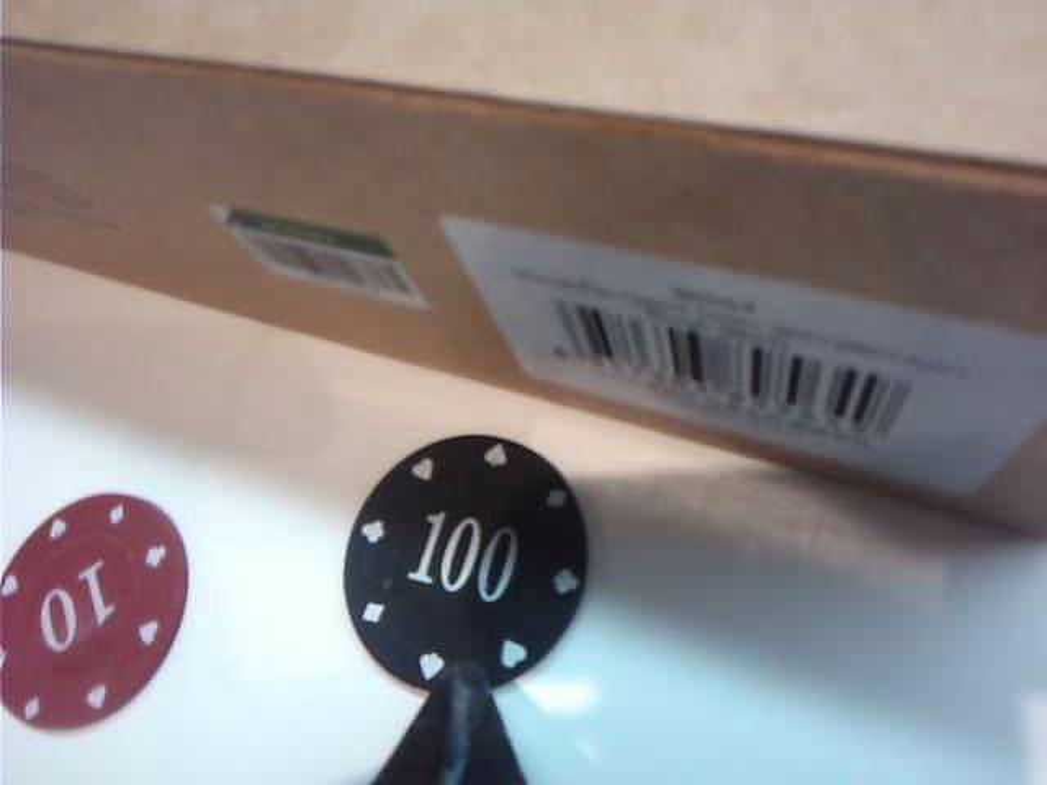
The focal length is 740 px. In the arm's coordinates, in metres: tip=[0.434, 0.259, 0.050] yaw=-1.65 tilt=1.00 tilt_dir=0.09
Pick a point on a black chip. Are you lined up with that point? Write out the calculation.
Black chip: at (467, 561)
Spot straight below the gripper: (490, 685)
Error right in the picture ≈ -0.004 m
Error up in the picture ≈ 0.017 m
Picture right, in the arm's axes = (cos(yaw), sin(yaw)) = (cos(-1.65), sin(-1.65)) = (-0.079, -0.997)
Picture up, in the arm's axes = (-sin(yaw), cos(yaw)) = (0.997, -0.079)
Move = error right × picture right + error up × picture up = -0.004 × (-0.079, -0.997) + 0.017 × (0.997, -0.079) = (0.017, 0.003) m
Goal = tip + move = (0.434, 0.259) + (0.017, 0.003) = (0.451, 0.262) m
Length of the move = √(0.017² + 0.003²) = 0.017 m
Lined up (within 0.02 m)? 0.017 < 0.02, so yes
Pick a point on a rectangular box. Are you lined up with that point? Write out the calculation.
Rectangular box: at (493, 215)
Spot straight below the gripper: (490, 685)
Error right in the picture ≈ 0.015 m
Error up in the picture ≈ 0.039 m
Picture right, in the arm's axes = (cos(yaw), sin(yaw)) = (cos(-1.65), sin(-1.65)) = (-0.079, -0.997)
Picture up, in the arm's axes = (-sin(yaw), cos(yaw)) = (0.997, -0.079)
Move = error right × picture right + error up × picture up = 0.015 × (-0.079, -0.997) + 0.039 × (0.997, -0.079) = (0.038, -0.018) m
Goal = tip + move = (0.434, 0.259) + (0.038, -0.018) = (0.472, 0.241) m
Length of the move = √(0.038² + (-0.018)²) = 0.042 m
Lined up (within 0.02 m)? 0.042 ≥ 0.02, so no
